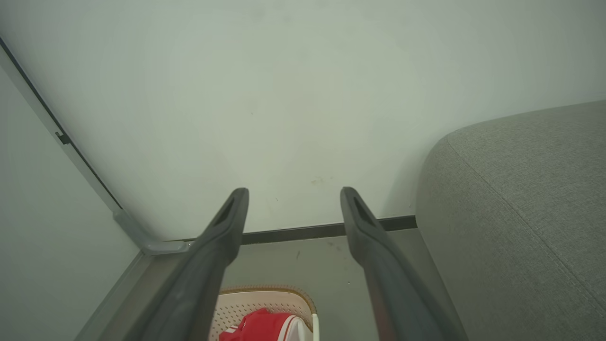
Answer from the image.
direct distance pixel x=349, y=76–pixel x=411, y=40 (inches)	5
sensor-to-pixel x=349, y=76 distance (inches)	19
point-to-point distance pixel x=117, y=215–pixel x=274, y=76 (inches)	27
more distant of pixel x=274, y=76 / pixel x=117, y=215	pixel x=117, y=215
pixel x=536, y=48 depth (from camera) (inches)	16
pixel x=345, y=78 distance from viewpoint (inches)	19
lens-to-pixel x=192, y=96 distance (inches)	22
